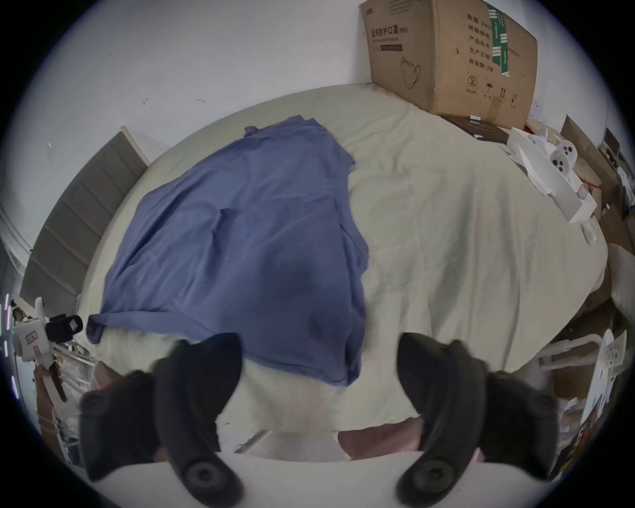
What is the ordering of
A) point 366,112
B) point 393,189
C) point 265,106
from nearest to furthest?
point 393,189, point 366,112, point 265,106

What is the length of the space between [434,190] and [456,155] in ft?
0.468

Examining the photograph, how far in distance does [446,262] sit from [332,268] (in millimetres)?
125

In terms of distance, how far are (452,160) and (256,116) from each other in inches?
27.79

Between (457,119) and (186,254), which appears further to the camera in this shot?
(457,119)

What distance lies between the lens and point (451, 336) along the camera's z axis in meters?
0.136

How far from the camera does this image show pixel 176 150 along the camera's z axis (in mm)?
699

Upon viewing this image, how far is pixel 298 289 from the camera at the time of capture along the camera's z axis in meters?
0.183

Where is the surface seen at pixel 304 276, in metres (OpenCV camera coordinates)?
(-0.013, 0.023, 0.189)

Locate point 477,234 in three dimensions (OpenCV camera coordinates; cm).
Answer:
(20.3, -2.5, 18.0)

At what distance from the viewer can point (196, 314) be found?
19.2cm

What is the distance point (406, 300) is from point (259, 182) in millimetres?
290

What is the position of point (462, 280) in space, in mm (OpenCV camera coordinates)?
(154, 28, 159)

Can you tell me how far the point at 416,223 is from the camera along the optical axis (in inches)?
8.07

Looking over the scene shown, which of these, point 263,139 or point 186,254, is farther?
point 263,139

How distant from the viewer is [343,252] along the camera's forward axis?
196 mm

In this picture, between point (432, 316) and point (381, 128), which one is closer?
point (432, 316)

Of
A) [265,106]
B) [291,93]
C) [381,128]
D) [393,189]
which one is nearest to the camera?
[393,189]

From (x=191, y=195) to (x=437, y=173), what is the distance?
492 millimetres

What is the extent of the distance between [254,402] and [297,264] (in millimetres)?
153

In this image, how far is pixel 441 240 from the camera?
0.615ft

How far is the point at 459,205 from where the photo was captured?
0.676 feet

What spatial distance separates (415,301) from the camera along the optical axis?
161 millimetres
